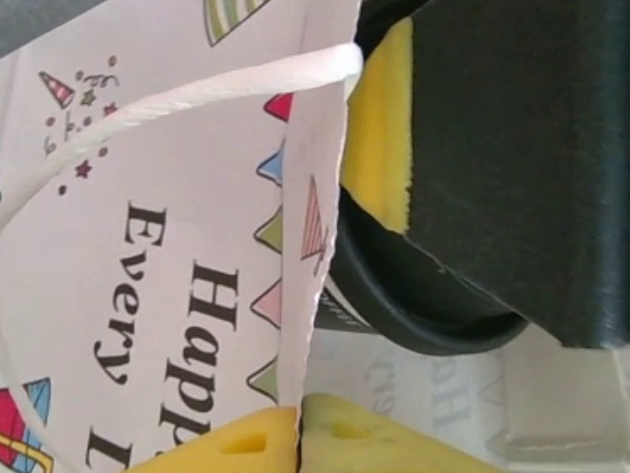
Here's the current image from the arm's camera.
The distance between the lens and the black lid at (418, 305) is 145 millimeters.
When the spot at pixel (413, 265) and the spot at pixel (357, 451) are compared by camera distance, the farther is the spot at pixel (413, 265).
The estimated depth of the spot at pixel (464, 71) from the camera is 94 millimeters.
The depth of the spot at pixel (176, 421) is 119 millimeters.
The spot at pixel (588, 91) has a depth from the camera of 79 millimeters.
